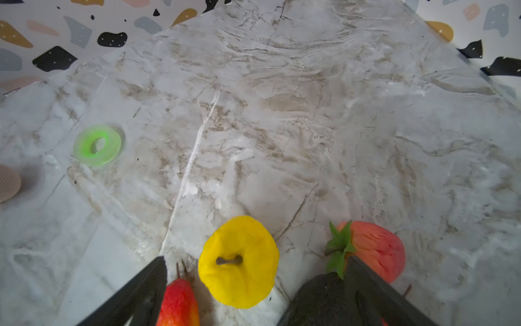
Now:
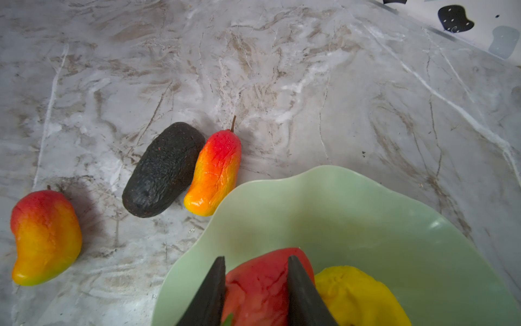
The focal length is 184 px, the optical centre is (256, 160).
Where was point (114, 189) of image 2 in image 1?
hidden
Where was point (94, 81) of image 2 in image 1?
[237, 148]
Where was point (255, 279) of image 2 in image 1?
moved
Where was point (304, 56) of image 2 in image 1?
[485, 216]
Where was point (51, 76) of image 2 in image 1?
[197, 124]
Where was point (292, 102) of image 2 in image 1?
[461, 277]
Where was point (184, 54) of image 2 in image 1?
[336, 152]
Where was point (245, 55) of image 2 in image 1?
[408, 183]
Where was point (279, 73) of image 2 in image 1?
[448, 227]
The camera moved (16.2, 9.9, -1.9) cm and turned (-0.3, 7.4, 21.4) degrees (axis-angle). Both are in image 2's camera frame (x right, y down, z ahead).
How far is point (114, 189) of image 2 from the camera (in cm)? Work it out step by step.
In image 1: hidden, so can't triangulate
Estimated depth ≈ 20.1 cm
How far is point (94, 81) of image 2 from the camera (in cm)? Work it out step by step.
In image 1: (237, 148)
Lens distortion: small, but non-square pixels can throw off triangulation
Estimated depth ≈ 24.7 cm
